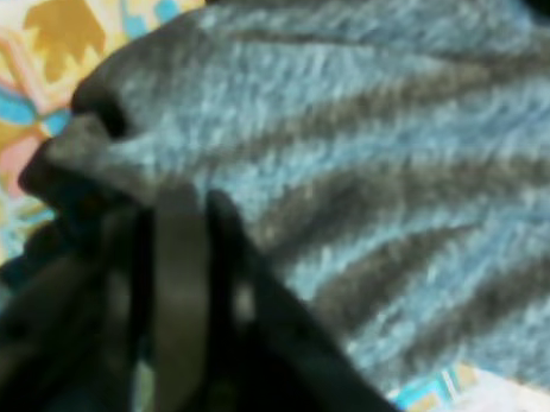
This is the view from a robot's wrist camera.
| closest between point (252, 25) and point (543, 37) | Point (252, 25) |
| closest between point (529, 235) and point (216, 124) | Point (216, 124) |
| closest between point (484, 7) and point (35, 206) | Point (35, 206) |
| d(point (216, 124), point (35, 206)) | 1.6 inches |
